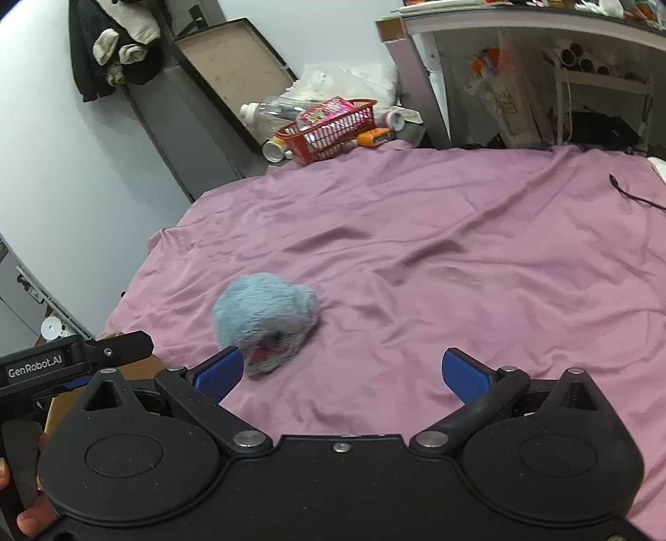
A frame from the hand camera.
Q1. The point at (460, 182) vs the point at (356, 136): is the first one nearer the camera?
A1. yes

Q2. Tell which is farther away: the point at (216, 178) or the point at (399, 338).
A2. point at (216, 178)

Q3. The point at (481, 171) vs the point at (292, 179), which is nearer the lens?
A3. point at (481, 171)

